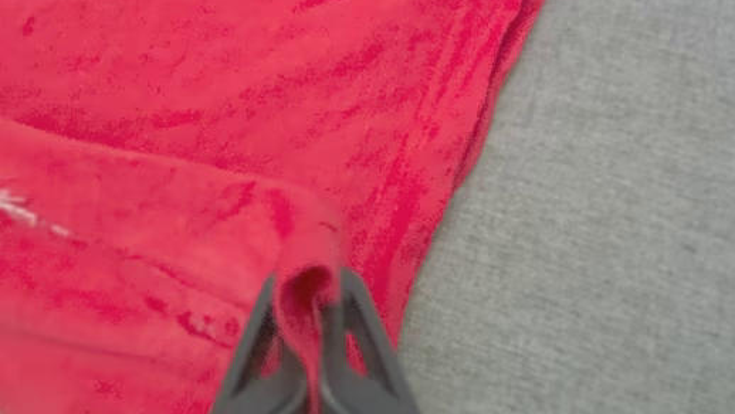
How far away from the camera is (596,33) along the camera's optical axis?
0.207 meters

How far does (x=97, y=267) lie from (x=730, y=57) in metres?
0.180

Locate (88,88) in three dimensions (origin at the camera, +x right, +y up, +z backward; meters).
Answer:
(-0.078, 0.033, -0.188)

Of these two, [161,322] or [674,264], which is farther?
[674,264]

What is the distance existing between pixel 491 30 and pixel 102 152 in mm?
111

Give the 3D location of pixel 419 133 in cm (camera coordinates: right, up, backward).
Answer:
(1.3, 1.9, -18.3)

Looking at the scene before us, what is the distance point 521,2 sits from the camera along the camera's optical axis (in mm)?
203

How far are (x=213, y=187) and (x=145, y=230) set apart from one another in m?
0.018

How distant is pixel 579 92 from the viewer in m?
0.196

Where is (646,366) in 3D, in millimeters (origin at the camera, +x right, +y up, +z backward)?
(63, -36, -160)

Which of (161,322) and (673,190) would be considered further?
(673,190)

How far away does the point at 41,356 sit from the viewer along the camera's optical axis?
148mm

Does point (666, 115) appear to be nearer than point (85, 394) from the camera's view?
No

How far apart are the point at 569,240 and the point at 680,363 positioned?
37 millimetres

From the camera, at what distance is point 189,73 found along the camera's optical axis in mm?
191

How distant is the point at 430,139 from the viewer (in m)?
0.181

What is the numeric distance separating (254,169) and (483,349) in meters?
0.071

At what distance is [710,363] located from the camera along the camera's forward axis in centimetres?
16.1

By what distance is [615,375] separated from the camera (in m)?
0.159

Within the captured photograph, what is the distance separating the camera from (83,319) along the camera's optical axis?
148mm

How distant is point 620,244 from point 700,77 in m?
0.060
